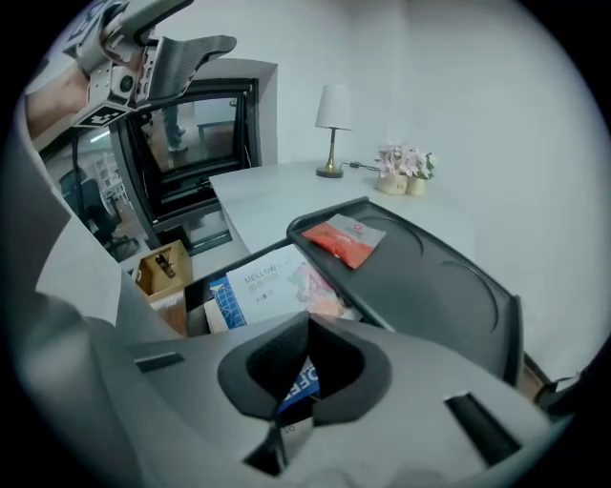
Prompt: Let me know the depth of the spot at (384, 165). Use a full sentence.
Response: From the viewpoint of this photo, the spot at (384, 165) is 16 in away.

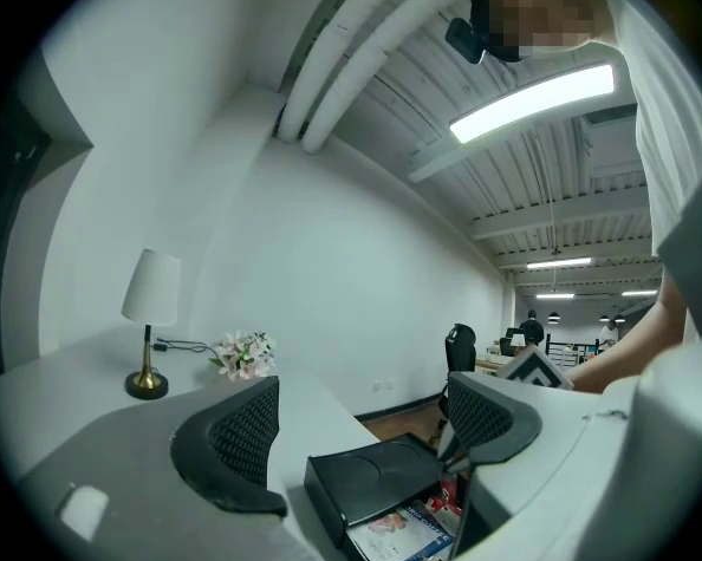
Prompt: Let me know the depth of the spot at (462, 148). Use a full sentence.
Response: From the viewpoint of this photo, the spot at (462, 148) is 45 in away.

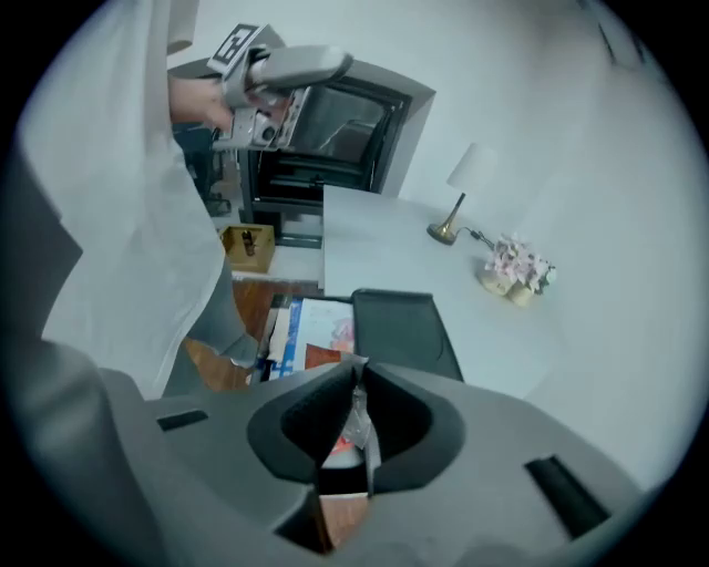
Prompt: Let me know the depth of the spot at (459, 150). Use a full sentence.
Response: From the viewpoint of this photo, the spot at (459, 150) is 27 in away.

